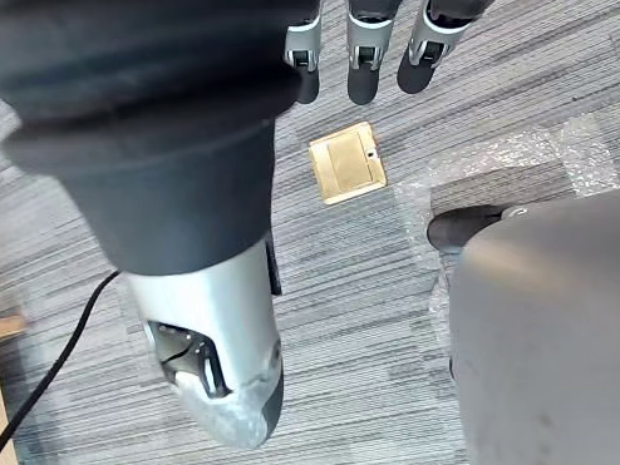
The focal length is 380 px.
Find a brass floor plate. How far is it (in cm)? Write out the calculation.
Pixel: (345, 159)
Edge pixels: (337, 132), (356, 194)
Size in pixels = √((356 − 337)² + (194 − 132)²) = 65 px
Physical size ≈ 11.2 cm
Distance from the camera = focal length × physical size / size in pixels = 380 × 11.2 / 65 = 65.5 cm
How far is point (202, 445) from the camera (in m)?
0.697
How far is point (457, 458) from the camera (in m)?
0.560
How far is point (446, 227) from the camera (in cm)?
55.5
